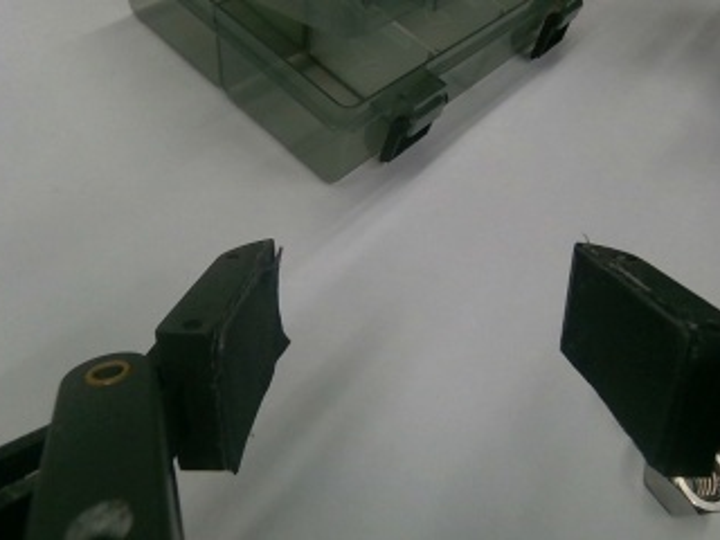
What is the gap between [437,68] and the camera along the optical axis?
179mm

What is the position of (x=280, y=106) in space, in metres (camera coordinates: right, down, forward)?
(-0.029, -0.060, 0.180)

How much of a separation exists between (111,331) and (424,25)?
0.618 feet

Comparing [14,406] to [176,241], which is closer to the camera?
[14,406]

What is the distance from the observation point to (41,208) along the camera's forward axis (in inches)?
6.52

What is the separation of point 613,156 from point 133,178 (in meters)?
0.21

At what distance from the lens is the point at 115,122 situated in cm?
18.9

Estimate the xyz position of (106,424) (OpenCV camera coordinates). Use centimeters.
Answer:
(-3.2, 1.9, 6.2)

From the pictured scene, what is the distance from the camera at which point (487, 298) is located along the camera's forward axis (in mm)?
178

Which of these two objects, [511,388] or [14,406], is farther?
[511,388]

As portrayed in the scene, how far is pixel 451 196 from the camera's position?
0.20 meters

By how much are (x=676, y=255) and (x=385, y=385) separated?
0.472ft

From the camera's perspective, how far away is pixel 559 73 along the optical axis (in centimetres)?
25.4

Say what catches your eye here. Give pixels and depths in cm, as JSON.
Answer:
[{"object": "box", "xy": [347, 68], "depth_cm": 21.2}]

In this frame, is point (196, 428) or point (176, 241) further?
point (176, 241)

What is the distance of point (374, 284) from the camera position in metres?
0.17

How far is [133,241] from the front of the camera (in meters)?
0.17

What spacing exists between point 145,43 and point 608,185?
0.21 meters
